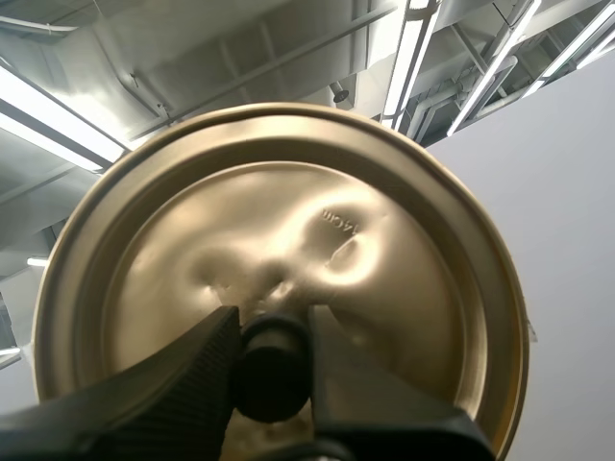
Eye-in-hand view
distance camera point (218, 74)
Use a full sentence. By my estimate, point (218, 74) is 2.03 m from the camera.
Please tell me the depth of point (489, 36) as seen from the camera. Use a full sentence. The distance between the lens and point (489, 36) is 2.75 m.
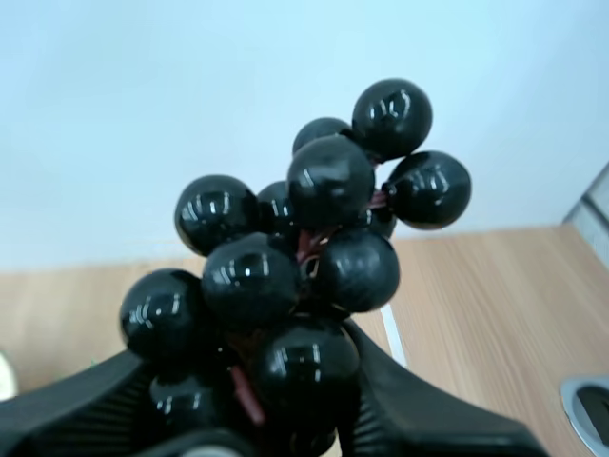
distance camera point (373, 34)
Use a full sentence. By my estimate, point (373, 34) is 0.27 m from the camera.
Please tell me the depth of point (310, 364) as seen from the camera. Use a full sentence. The distance between the lens and point (310, 364) is 0.08 m.
